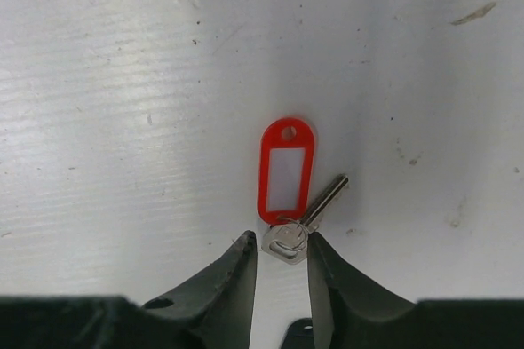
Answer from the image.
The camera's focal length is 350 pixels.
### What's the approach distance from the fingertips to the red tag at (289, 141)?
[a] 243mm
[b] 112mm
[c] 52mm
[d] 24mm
[d]

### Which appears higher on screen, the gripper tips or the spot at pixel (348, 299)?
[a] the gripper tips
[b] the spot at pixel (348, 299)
[a]

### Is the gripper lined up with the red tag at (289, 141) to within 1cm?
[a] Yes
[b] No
[b]

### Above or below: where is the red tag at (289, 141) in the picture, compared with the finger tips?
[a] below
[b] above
[b]

